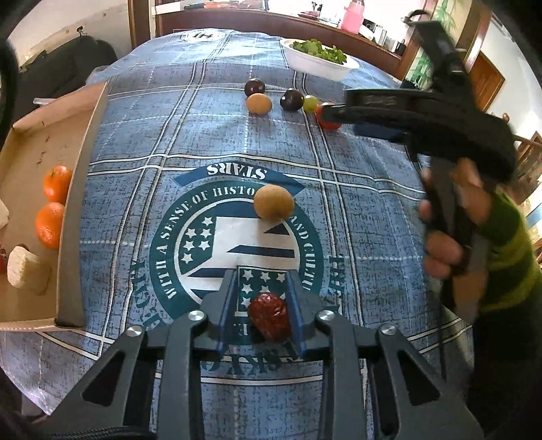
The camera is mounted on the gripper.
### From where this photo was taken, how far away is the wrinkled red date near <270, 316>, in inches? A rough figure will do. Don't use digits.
Four inches.

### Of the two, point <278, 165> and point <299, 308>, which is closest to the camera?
Point <299, 308>.

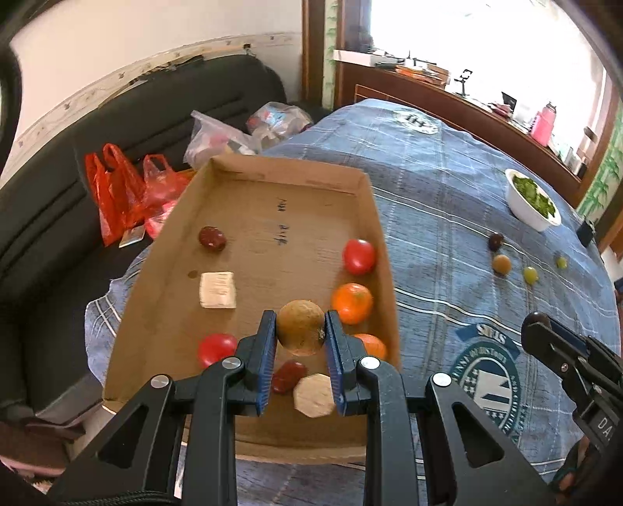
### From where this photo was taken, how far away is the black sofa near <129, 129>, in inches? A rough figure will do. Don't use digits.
Twenty-six inches.

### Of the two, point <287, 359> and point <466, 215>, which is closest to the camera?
Point <287, 359>.

